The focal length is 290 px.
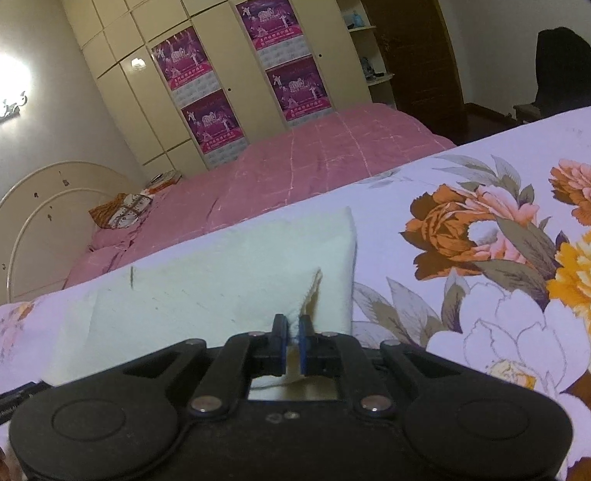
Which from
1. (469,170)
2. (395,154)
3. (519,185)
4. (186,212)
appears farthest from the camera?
(186,212)

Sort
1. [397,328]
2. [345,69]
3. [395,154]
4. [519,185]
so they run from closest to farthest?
[397,328]
[519,185]
[395,154]
[345,69]

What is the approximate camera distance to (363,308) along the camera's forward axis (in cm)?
19.5

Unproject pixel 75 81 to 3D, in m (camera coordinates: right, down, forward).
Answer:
(-1.827, -1.375, 1.634)

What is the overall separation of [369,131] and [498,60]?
2004mm

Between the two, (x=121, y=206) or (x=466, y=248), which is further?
(x=121, y=206)

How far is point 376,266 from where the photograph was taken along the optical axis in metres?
0.22

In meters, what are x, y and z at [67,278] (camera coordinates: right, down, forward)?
(-1.313, 0.196, 1.281)

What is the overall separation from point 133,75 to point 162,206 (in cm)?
135.0

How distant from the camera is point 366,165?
1.00 metres

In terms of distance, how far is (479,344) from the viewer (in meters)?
0.14

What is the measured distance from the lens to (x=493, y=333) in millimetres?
135

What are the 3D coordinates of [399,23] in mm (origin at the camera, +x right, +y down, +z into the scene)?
(1045, -2205, 2176)

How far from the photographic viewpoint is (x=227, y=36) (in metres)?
1.86

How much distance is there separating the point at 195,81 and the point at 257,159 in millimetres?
1204

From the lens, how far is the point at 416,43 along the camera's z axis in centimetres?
229.6

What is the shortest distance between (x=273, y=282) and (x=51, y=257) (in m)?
1.69

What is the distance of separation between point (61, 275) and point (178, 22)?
2.07 m

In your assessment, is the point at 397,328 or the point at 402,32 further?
the point at 402,32

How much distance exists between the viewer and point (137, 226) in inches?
63.58

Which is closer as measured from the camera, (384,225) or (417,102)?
(384,225)

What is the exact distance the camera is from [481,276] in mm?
172
